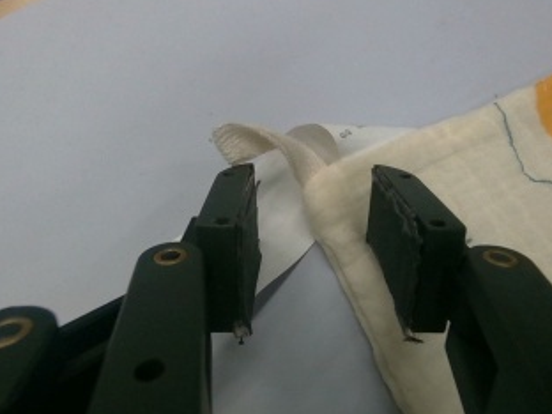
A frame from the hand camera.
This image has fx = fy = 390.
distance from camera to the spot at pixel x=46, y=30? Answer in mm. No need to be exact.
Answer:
157 millimetres
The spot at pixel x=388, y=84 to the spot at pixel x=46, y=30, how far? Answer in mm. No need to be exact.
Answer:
137 millimetres
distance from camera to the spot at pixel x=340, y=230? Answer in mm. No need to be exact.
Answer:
107 millimetres
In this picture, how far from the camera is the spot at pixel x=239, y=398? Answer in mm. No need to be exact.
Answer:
100 millimetres
